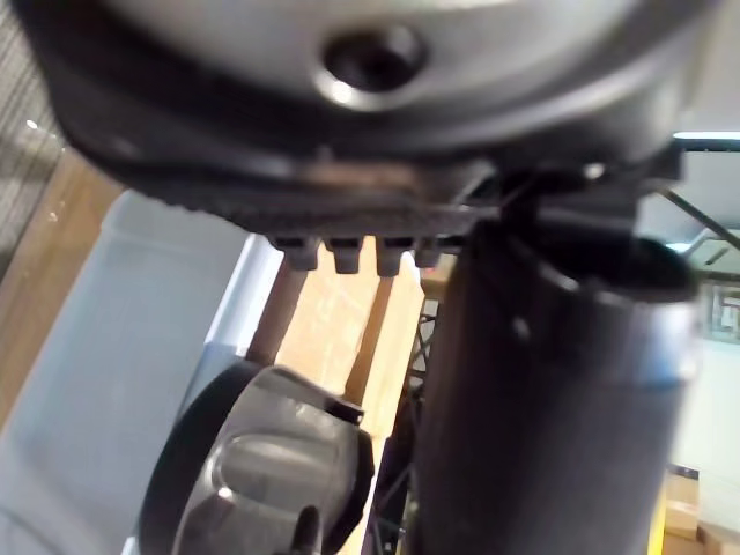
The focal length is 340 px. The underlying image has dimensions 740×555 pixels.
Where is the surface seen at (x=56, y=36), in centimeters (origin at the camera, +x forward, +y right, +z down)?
(3.8, -3.8, -3.0)

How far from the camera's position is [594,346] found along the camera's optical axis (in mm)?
42

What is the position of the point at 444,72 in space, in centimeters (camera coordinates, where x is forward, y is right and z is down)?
(4.0, 0.7, -2.6)

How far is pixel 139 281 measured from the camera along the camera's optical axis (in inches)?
13.27

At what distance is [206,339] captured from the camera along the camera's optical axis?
0.270m

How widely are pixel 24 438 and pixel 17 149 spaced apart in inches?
18.41

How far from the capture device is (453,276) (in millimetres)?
60

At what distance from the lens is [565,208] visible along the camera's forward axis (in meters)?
0.049

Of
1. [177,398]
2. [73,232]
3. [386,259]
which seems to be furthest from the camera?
[73,232]

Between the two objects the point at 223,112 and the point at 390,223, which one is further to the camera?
the point at 390,223

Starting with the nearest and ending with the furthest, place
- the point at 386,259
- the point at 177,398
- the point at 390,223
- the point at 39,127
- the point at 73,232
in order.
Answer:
the point at 390,223 → the point at 386,259 → the point at 177,398 → the point at 73,232 → the point at 39,127

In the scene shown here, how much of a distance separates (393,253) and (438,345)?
0.044 m

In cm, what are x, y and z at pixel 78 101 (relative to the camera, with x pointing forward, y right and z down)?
(4.4, -4.0, -2.6)

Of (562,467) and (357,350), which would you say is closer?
(562,467)

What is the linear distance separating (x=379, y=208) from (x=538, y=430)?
0.138ft

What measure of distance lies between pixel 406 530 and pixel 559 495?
3.5cm

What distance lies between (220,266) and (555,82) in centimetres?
28.6

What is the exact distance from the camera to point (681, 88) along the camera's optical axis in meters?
0.044

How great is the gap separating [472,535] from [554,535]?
0.49 inches

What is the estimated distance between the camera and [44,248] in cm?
49.0

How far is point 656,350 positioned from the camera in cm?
4.2

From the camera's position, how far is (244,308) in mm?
264

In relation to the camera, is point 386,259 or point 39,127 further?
point 39,127
